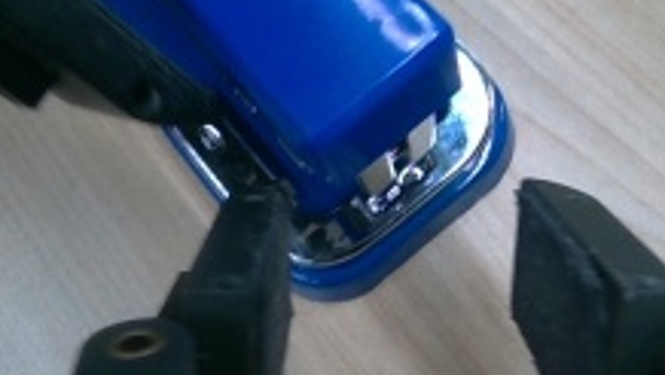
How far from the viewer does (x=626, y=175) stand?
0.13 metres

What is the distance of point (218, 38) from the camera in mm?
84

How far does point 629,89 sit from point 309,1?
0.08 meters

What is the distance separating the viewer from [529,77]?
0.457ft

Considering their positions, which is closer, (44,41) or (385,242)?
(44,41)

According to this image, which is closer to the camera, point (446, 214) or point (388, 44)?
point (388, 44)

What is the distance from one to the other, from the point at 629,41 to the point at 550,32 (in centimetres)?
1.6

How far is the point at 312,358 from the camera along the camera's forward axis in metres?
0.13

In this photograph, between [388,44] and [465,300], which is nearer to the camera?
[388,44]

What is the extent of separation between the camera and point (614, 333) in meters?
0.07

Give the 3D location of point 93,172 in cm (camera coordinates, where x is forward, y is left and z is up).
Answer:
(14.6, 5.2, 0.3)

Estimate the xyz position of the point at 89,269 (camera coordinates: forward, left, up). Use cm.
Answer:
(14.1, 5.1, -1.7)

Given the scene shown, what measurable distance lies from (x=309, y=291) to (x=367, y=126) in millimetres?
57

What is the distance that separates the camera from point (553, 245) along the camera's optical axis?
0.269 feet

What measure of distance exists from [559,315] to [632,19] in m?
0.09

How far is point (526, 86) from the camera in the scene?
13.9cm

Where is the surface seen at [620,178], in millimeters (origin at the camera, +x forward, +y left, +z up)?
(131, -58, 2)

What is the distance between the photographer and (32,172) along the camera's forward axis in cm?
14.8

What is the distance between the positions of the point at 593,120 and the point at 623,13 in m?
0.03

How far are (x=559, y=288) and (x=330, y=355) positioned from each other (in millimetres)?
61

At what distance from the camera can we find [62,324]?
0.14 m
